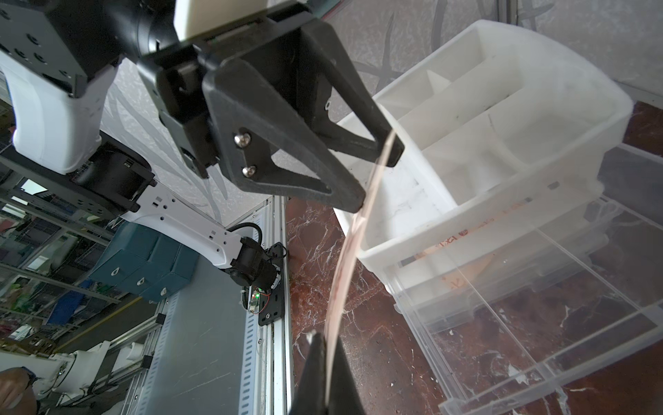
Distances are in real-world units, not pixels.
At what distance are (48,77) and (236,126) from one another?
0.18 metres

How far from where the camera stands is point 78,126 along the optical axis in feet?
0.70

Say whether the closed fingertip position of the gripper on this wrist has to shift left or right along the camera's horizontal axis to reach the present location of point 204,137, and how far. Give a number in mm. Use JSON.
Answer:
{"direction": "left", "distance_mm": 62}

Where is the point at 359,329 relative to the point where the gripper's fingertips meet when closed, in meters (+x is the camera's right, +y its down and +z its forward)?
(0.063, 0.151, 0.324)

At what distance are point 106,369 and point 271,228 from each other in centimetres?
71.4

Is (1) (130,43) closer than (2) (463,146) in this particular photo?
Yes

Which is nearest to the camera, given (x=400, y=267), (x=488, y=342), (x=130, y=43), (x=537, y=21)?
(x=130, y=43)

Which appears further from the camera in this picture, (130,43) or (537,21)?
(537,21)

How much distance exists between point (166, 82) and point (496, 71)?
0.29m

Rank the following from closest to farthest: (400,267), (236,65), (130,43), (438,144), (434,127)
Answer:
(236,65)
(130,43)
(438,144)
(434,127)
(400,267)

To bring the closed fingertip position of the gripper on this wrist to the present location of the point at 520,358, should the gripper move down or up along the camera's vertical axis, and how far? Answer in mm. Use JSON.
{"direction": "down", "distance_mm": 124}

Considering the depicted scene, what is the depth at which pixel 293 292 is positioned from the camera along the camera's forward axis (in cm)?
54.5

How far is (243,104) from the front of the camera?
93 millimetres

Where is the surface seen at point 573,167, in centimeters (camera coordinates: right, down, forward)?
(20.3, -3.1, 18.9)

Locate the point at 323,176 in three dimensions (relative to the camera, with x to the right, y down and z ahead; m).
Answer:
(0.000, -0.014, 0.105)

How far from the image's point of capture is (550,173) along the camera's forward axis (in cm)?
18.6

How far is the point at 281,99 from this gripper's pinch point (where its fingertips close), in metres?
0.10

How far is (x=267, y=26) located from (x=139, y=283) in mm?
930

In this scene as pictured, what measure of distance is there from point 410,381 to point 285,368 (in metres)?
0.23

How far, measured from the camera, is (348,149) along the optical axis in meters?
0.15

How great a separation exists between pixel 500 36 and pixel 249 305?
24.86 inches

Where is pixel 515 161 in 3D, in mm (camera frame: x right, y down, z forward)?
(167, -39, 202)

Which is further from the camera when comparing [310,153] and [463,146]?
[463,146]

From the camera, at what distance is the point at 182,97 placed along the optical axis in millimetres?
106

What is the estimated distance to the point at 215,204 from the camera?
33.01 inches

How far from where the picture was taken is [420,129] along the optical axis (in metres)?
0.26

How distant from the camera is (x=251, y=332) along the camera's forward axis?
0.55 meters
